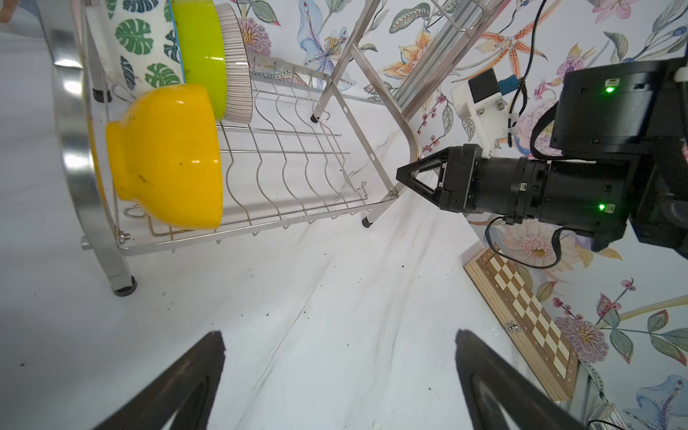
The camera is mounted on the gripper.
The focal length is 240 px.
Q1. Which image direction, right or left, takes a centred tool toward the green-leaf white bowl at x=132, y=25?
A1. left

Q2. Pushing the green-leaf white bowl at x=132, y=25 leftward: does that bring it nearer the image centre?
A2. no

